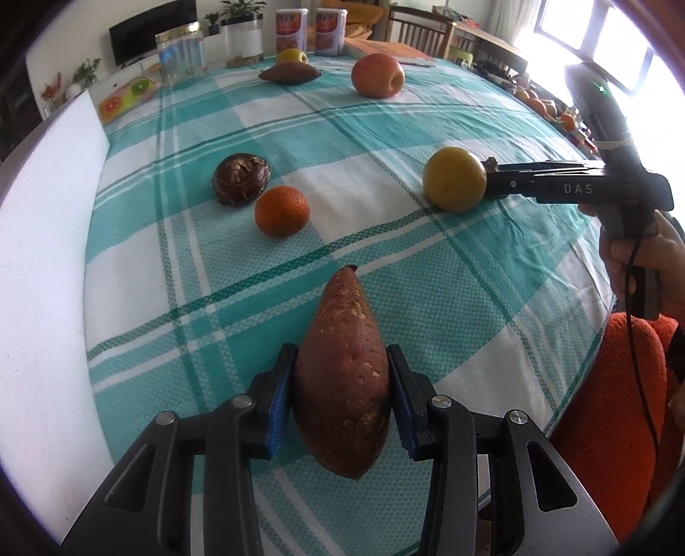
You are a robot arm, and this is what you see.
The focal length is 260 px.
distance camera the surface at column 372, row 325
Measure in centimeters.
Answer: Depth: 10.8 centimeters.
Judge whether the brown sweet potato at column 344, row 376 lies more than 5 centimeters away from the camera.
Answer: Yep.
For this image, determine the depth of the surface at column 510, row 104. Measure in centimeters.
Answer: I'd estimate 40.6 centimeters.
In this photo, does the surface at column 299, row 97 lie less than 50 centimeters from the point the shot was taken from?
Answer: Yep.
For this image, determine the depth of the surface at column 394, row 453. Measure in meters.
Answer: 0.105 meters.
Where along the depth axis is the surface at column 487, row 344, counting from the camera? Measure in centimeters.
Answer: Depth: 13.3 centimeters.
